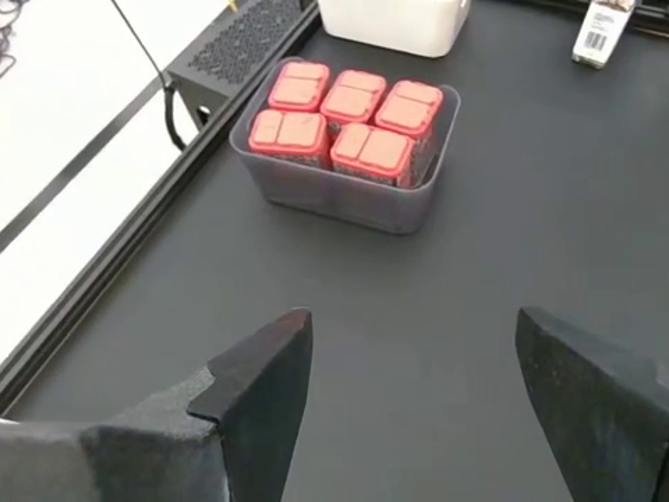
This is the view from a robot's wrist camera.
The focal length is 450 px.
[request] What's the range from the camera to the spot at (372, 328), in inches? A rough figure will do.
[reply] 16 inches
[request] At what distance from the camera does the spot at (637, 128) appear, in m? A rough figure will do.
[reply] 0.49 meters
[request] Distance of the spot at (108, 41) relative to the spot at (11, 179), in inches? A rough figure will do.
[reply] 32 inches
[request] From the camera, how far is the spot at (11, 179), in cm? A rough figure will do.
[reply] 176 centimeters
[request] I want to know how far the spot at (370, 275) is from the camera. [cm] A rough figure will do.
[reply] 43 centimeters
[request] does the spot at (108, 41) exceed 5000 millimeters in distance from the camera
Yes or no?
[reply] no
